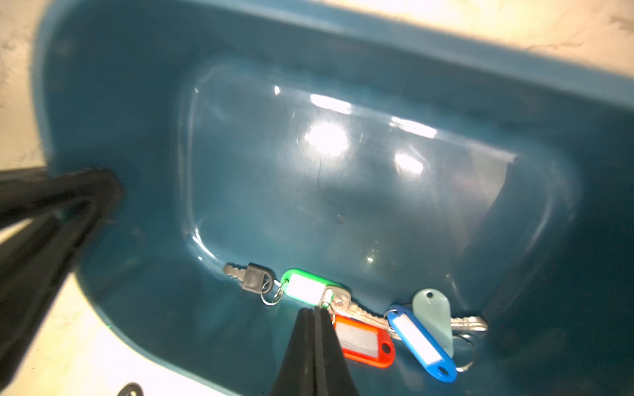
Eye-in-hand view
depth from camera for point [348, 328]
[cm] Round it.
15 cm
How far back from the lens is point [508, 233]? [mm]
127 mm
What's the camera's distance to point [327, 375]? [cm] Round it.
6 cm
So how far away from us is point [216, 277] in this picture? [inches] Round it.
6 in
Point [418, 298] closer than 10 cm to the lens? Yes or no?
no
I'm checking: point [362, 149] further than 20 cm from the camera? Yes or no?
no
